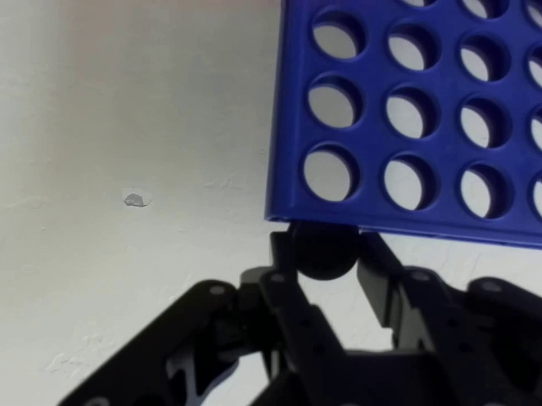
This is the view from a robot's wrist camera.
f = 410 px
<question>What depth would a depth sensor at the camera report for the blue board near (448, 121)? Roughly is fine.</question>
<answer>Approximately 18 cm.</answer>
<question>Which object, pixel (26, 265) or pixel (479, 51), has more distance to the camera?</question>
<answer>Pixel (26, 265) is the farther one.</answer>
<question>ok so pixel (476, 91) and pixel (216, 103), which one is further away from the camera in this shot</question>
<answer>Pixel (216, 103) is more distant.</answer>
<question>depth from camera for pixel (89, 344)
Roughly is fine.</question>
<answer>24 cm from the camera.</answer>
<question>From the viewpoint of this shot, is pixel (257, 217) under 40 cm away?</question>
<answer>Yes</answer>
